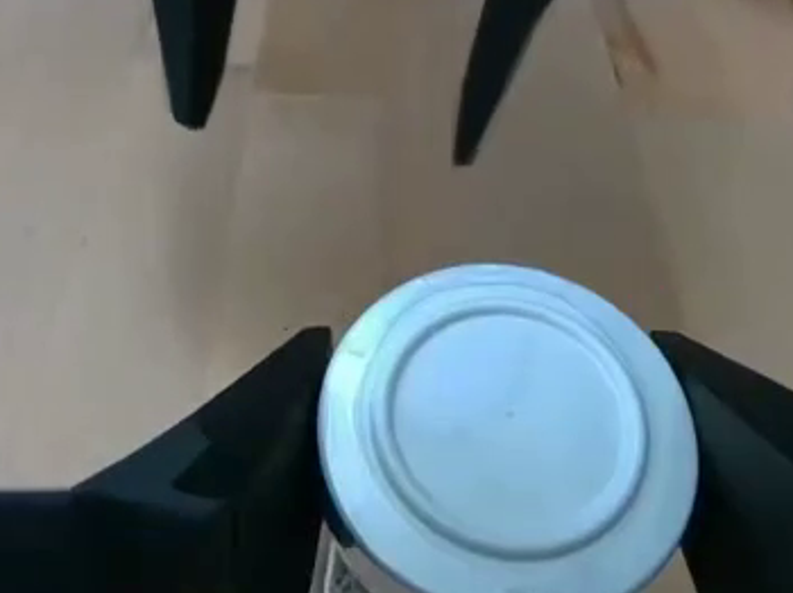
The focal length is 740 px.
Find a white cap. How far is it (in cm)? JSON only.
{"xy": [510, 453], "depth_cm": 7.8}
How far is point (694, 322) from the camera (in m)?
0.22
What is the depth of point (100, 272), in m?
0.22
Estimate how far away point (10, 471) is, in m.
0.18
